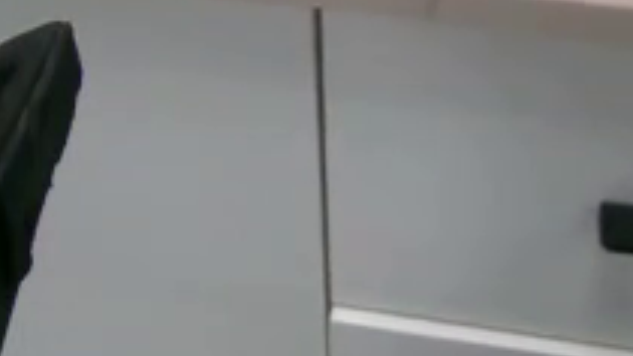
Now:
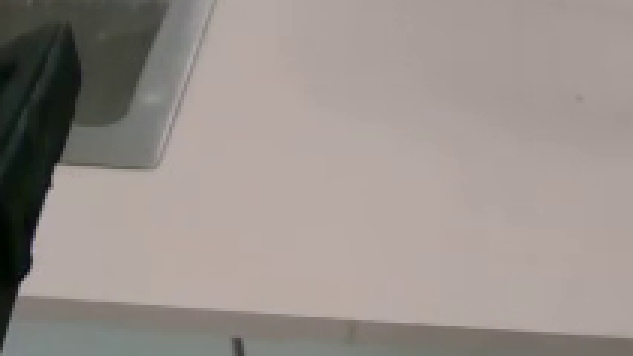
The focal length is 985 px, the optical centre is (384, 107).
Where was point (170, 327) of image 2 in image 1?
out of view
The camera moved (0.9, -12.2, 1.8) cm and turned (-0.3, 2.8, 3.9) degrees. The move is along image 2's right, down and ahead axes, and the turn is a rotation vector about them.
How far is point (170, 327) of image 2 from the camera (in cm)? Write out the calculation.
Match in image 1: out of view, so can't triangulate
Depth by eye: about 34.8 cm
